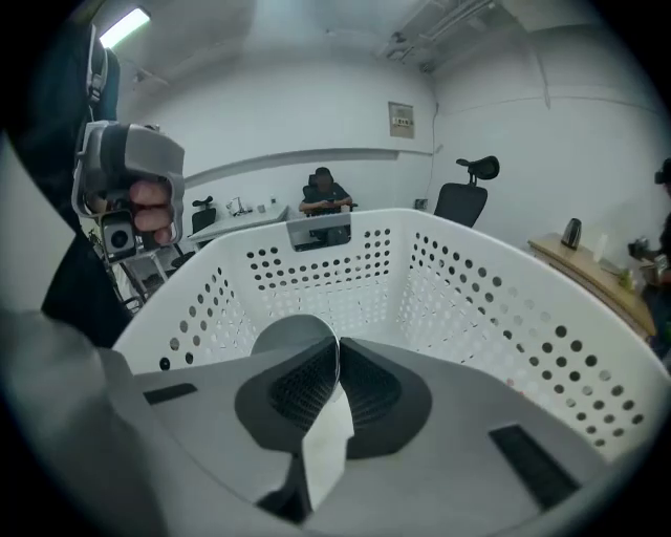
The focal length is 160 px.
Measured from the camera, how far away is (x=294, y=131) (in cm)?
177.5

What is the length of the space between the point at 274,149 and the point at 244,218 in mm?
1062

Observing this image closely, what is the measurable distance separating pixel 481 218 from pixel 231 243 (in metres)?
2.765

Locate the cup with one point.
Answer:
(285,334)

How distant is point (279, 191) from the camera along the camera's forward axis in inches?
86.68

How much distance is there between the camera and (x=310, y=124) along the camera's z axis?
1.767 m

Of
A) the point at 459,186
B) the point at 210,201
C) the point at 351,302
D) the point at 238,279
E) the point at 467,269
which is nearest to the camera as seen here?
the point at 467,269

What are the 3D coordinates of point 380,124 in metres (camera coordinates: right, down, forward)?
(0.664, -2.147, 1.913)

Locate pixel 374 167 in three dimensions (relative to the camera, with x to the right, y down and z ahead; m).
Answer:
(0.615, -1.566, 2.287)

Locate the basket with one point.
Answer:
(494, 315)

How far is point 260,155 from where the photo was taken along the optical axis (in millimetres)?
1837

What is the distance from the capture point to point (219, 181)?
191.2 cm

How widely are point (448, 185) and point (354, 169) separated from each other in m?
1.645

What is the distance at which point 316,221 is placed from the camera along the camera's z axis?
0.187 meters

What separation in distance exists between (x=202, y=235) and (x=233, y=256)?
205.2 centimetres

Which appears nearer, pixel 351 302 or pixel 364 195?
pixel 351 302

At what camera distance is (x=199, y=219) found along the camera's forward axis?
1.919 m

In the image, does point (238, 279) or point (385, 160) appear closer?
point (238, 279)

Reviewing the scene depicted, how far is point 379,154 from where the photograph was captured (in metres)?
2.194
